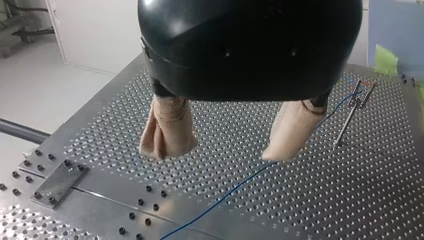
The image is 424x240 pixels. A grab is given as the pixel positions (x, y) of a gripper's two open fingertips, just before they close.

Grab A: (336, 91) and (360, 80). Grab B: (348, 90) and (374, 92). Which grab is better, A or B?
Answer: B

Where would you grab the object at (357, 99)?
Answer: [[344, 94], [383, 96]]

